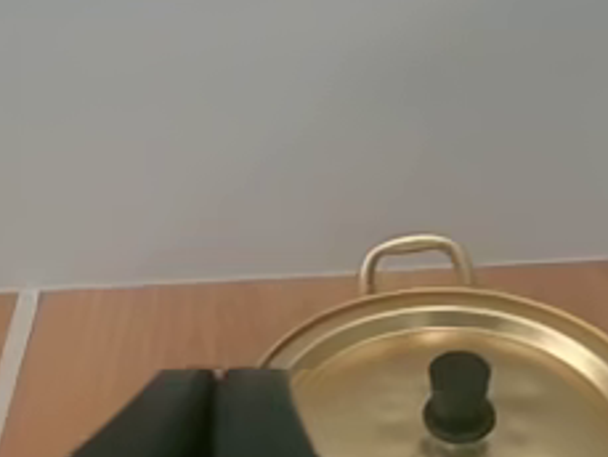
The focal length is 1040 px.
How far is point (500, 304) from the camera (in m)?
0.461
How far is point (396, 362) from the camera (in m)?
0.434
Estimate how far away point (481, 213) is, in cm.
59.4
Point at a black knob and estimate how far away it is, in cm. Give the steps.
Location: (457, 415)
Endpoints: (459, 352), (459, 442)
Apparent size = 442 - 352 = 90 px
Physical size ~ 3.4 cm
Distance = focal length * physical size / apparent size = 1040 * 3.4 / 90 = 39.3 cm
